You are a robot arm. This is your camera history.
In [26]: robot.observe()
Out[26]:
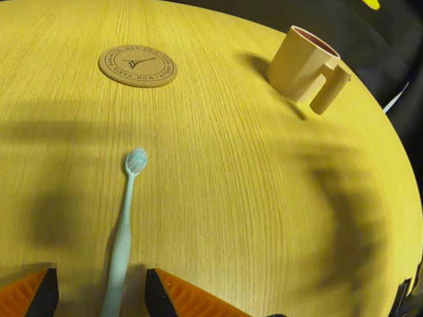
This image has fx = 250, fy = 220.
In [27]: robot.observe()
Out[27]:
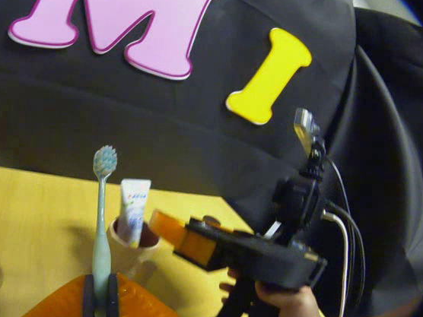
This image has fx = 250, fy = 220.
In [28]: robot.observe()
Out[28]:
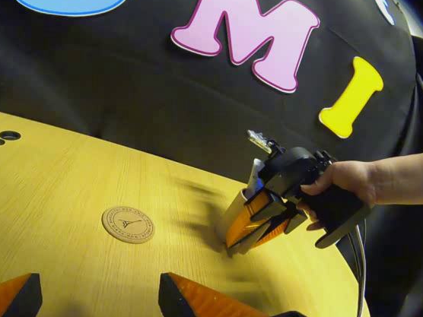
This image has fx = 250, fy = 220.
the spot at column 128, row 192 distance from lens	17.0 inches
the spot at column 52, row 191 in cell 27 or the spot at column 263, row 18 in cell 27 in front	the spot at column 52, row 191 in cell 27
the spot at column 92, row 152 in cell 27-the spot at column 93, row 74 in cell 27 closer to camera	the spot at column 93, row 74 in cell 27
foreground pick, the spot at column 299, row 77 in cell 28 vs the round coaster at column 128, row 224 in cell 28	the round coaster at column 128, row 224 in cell 28
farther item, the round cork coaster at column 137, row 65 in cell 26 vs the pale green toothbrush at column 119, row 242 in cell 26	the round cork coaster
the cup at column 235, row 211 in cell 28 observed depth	16.8 inches
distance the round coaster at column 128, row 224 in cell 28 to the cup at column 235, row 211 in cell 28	7.4 inches
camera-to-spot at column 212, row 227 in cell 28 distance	18.1 inches
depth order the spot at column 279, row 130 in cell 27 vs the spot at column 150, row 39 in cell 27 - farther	the spot at column 279, row 130 in cell 27
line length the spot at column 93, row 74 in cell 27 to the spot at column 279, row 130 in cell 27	22.5 inches
